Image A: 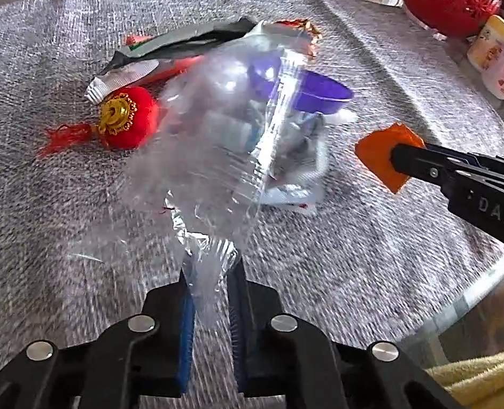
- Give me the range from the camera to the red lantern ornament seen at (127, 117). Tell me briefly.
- 16.7 cm.
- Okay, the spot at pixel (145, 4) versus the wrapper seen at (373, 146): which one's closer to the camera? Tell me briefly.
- The wrapper seen at (373, 146), by the look of it.
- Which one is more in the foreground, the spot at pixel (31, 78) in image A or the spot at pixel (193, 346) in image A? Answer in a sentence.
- The spot at pixel (193, 346) in image A sits closer.
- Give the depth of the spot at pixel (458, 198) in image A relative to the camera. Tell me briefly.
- Approximately 12.0 cm.
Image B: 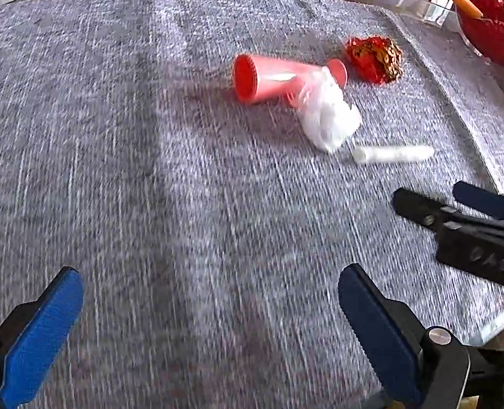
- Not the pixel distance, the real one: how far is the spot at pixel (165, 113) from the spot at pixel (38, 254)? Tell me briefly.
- Around 12.5 cm.
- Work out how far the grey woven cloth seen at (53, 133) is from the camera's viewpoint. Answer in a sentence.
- I'd say 18.8 cm.
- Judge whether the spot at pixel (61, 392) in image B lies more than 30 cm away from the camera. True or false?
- False
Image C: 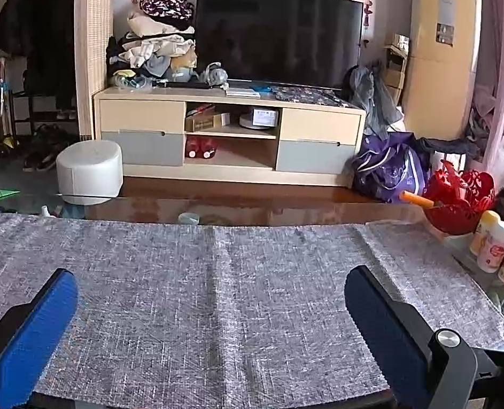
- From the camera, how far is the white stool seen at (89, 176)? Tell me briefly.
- Looks like 127.2 cm.
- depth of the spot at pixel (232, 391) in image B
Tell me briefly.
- About 15.0 cm.
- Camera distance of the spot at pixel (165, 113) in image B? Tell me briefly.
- 21.4 cm, roughly.
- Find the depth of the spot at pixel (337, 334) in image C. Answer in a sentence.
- It's 43.9 cm away.
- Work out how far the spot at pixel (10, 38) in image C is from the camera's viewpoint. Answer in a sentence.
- The spot at pixel (10, 38) in image C sits about 141.8 cm away.
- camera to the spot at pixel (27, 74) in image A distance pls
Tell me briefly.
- 19.8 cm or so.
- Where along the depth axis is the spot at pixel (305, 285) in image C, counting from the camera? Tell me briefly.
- Approximately 53.2 cm.
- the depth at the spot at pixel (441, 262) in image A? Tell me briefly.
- Roughly 20.4 cm from the viewpoint.
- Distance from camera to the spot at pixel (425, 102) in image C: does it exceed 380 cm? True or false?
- False
